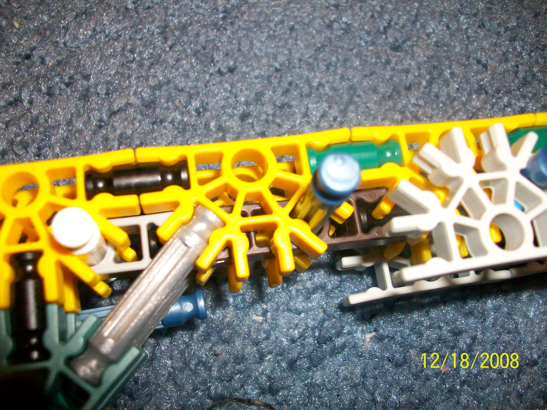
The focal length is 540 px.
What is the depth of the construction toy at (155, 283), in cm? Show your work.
Edge pixels: (214, 214), (83, 380)
True span ≈ 3.5 cm
Span in pixels = √((214 − 83)² + (380 − 214)²) = 211 px
Depth = focal length × true span / span in pixels = 540 × 3.5 / 211 = 9.0 cm
